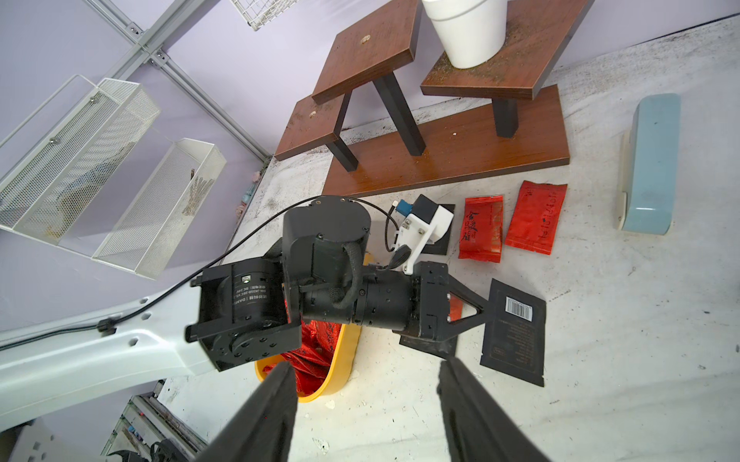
The axial distance from the jaws to the barcode label is 18 centimetres.
The approach depth from the fingertips to the stepped wooden stand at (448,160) is about 41 centimetres.
In the photo, the stepped wooden stand is found to the right of the gripper.
To bring the tool in line with the barcode label, nudge it right.
